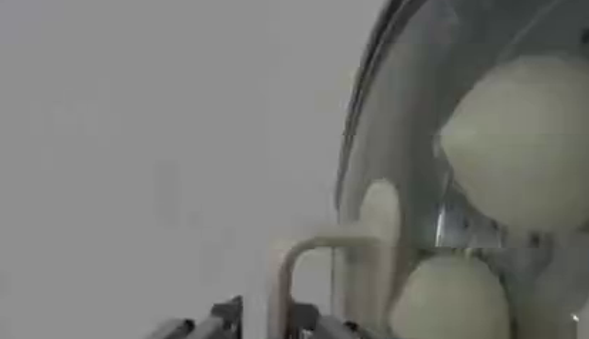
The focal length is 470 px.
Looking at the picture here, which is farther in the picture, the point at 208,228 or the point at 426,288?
the point at 208,228

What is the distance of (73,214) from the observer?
1.502 feet

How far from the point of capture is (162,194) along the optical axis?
0.469 metres

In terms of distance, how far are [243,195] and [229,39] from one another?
0.515 feet

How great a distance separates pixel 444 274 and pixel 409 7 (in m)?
0.144

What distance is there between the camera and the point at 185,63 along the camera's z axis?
1.527ft

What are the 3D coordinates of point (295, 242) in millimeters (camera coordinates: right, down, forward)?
(0, 25, 161)

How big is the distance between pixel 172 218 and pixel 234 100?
0.135 metres

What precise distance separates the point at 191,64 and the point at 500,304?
346 mm

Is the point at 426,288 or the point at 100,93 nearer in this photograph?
the point at 426,288

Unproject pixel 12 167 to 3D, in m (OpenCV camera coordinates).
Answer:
(-0.290, -0.003, 0.453)

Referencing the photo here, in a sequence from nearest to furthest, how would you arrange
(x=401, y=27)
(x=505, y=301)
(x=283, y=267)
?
(x=283, y=267)
(x=401, y=27)
(x=505, y=301)

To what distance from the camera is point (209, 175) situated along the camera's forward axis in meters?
0.474

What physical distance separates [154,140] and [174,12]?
0.128 meters

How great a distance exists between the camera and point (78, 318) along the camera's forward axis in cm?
46.7

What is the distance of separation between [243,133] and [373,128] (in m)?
0.206

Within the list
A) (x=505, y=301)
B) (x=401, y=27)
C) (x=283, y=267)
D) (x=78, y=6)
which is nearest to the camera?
(x=283, y=267)

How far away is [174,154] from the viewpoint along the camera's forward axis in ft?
1.538

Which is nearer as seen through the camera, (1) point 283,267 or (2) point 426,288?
(1) point 283,267

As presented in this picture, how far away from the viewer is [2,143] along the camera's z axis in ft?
1.478

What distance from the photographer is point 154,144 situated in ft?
1.530

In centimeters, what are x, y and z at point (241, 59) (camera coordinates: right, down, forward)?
(-5.4, -10.9, 47.1)

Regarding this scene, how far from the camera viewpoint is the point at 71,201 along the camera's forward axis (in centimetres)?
45.7
